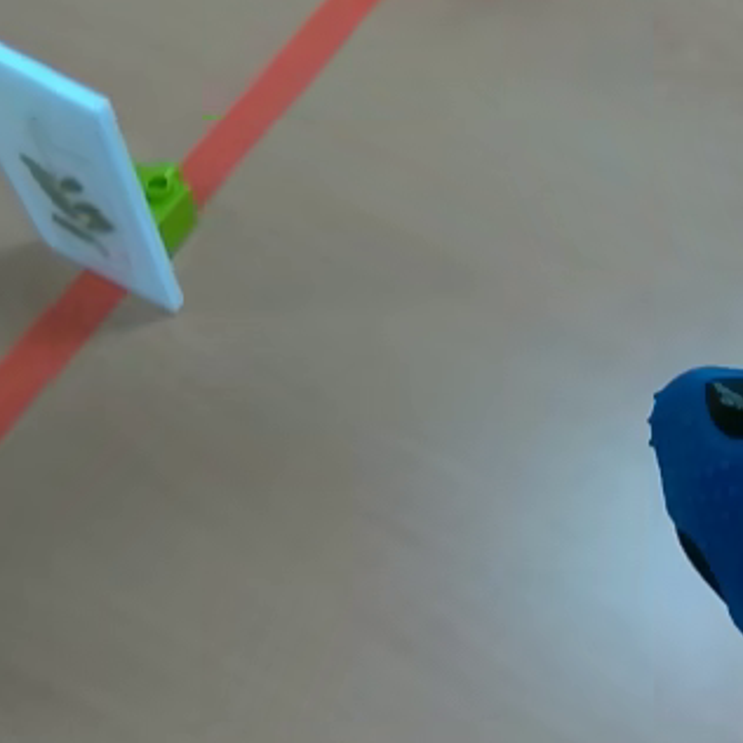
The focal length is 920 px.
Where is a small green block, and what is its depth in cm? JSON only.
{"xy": [168, 189], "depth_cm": 33.2}
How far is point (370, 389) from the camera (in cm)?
31.2
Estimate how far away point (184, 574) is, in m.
0.287
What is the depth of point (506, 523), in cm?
28.9
